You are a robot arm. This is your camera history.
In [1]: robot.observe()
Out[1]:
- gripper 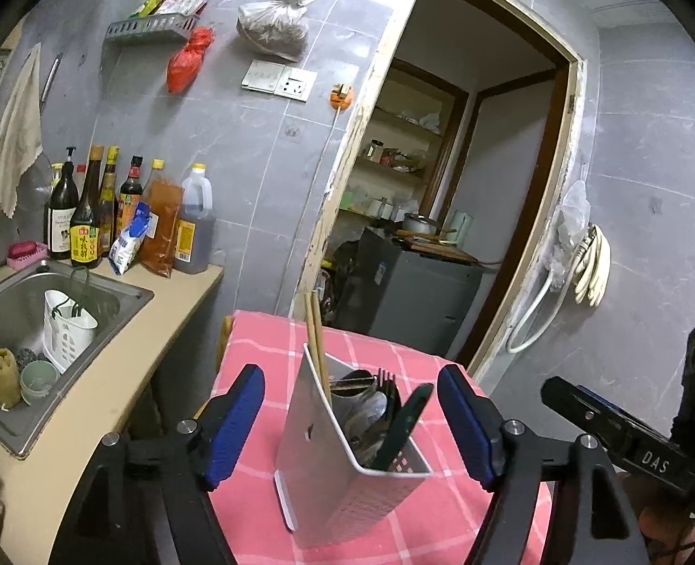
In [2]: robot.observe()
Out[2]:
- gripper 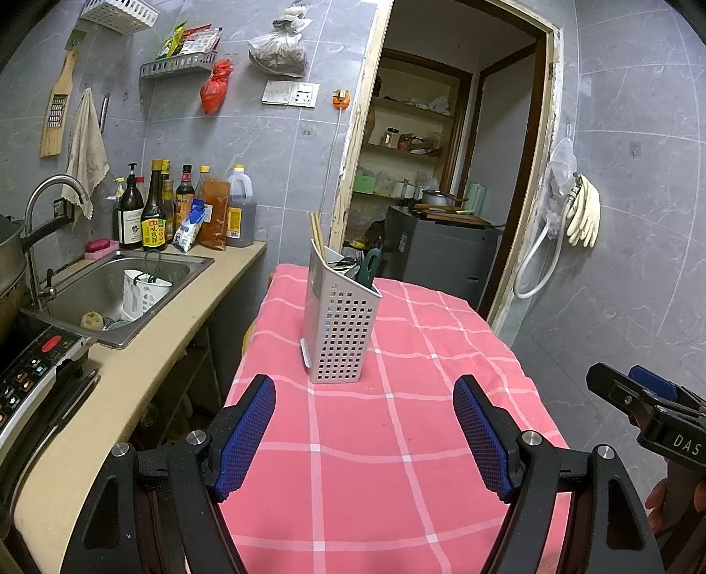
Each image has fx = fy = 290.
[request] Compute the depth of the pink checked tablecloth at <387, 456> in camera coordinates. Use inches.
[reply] 10.8 in.
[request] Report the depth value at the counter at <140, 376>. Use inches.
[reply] 11.2 in.
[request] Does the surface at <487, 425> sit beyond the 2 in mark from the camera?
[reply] Yes.
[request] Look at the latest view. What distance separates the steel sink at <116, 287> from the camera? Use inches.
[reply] 23.7 in.
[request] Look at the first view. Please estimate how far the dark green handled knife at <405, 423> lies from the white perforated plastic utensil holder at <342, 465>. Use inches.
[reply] 2.7 in.
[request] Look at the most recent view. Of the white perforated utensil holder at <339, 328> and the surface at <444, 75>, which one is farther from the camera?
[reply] The surface at <444, 75>.
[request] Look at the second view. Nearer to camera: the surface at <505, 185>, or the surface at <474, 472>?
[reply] The surface at <474, 472>.
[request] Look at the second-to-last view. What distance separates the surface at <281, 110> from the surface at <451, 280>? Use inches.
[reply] 39.3 in.
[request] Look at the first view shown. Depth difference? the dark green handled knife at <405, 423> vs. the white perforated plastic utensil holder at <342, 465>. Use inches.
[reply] 2.1 in.
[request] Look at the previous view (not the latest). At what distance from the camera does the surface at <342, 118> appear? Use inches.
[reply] 24.4 in.
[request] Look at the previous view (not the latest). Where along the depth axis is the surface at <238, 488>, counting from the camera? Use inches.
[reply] 8.0 in.
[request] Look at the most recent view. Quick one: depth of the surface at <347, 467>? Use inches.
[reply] 9.9 in.
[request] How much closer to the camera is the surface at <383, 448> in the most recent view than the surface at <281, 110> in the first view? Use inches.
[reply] 11.8 in.
